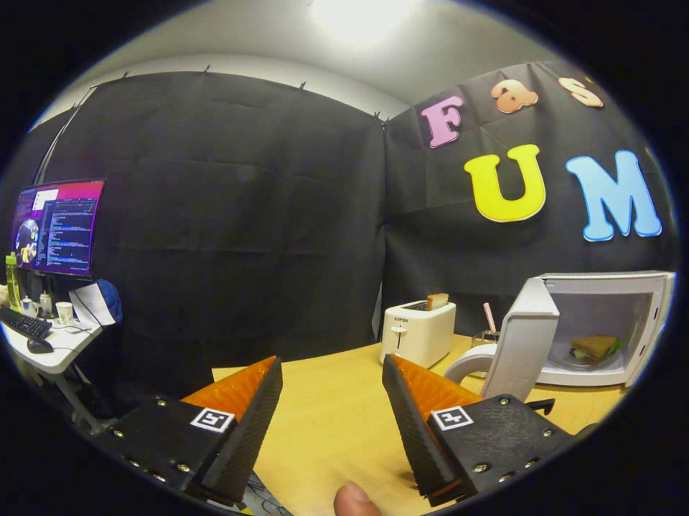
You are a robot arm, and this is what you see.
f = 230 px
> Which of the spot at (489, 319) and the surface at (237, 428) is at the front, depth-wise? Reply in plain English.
Between the spot at (489, 319) and the surface at (237, 428), the one closer to the camera is the surface at (237, 428).
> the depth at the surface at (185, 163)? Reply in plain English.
The distance from the camera to the surface at (185, 163) is 26.8 inches.
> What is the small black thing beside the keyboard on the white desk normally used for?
Moving a computer's pointer and clicking.
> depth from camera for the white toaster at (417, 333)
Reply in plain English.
The distance between the lens and the white toaster at (417, 333) is 17.2 inches.
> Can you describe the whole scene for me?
An open gripper faces a light wooden table with kitchen appliances on its right side, including one with its door open and a sandwich inside. Black cloth covers the walls, with big colourful letters stuck on the right-hand one. On the left, a monitor, a keyboard and a mouse sit at a white desk.
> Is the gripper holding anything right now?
No, its jaws are open and there is nothing between them.
